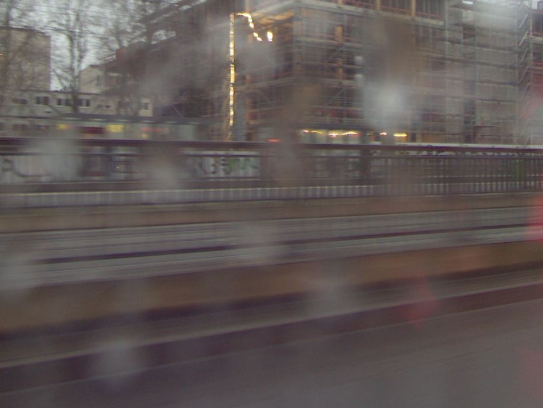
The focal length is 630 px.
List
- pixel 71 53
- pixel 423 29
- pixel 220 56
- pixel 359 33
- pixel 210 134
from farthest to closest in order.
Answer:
1. pixel 210 134
2. pixel 423 29
3. pixel 71 53
4. pixel 220 56
5. pixel 359 33

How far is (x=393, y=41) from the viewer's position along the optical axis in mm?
16143

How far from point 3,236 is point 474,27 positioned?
76.6 metres

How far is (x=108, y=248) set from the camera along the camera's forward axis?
10775 mm

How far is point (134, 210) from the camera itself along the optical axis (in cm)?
1107

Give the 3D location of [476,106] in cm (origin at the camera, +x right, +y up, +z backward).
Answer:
(2395, 1137, -7861)

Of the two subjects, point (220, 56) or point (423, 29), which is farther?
point (423, 29)

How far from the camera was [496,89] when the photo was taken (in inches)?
3184

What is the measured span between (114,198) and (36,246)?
1.60 m

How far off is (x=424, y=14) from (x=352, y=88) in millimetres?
14723

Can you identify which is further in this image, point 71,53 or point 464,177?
point 71,53

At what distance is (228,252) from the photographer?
1240cm

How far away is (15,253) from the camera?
9.76 metres

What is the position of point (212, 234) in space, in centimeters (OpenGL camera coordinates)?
(-114, -56, -1204)

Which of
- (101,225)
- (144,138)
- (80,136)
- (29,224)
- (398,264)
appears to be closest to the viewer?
(398,264)

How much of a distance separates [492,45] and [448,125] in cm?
1260

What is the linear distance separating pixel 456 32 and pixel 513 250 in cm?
7316

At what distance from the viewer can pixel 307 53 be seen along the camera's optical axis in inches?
2739

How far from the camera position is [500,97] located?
81.5 m

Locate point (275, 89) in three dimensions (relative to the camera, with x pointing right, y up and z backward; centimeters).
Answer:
(34, 1239, -7134)

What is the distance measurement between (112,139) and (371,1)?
542 inches

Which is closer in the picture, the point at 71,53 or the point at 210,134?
the point at 71,53

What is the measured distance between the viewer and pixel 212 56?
151 ft
